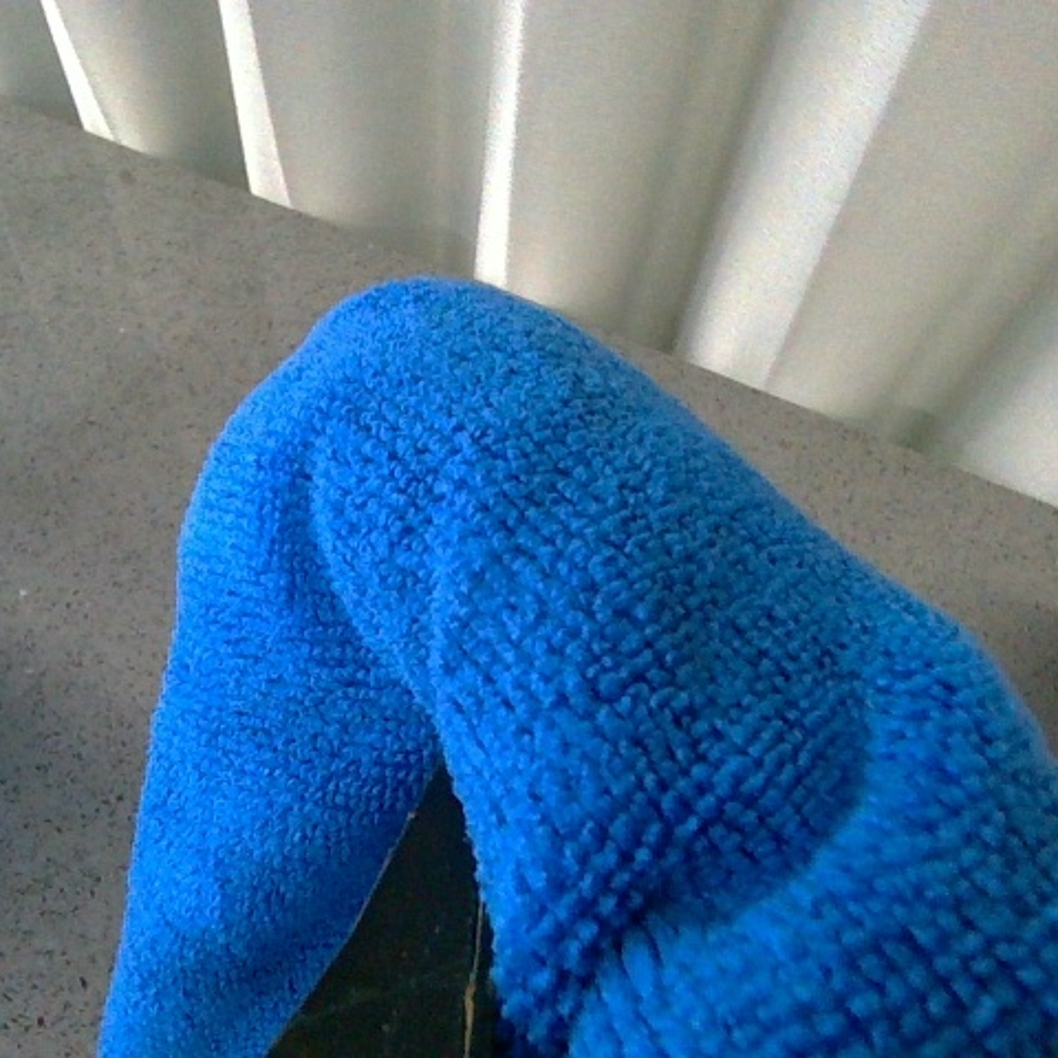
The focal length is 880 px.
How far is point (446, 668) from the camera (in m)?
0.069
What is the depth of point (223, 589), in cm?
9.5
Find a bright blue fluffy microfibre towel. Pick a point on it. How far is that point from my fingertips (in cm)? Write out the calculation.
Where the fingertips would meet: pixel (492, 736), depth ≈ 10.0 cm
Bright blue fluffy microfibre towel: pixel (779, 825), depth ≈ 6.1 cm
Forward = object depth − fingertip depth = 6.1 − 10.0 = -3.9 cm
Right of the fingertips ≈ 1.7 cm
Down from the fingertips ≈ -0.3 cm
Distance = √(forward² + right² + down²) = √((-3.9)² + 1.7² + (-0.3)²) = 4.3 cm
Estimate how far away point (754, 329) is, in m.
0.453
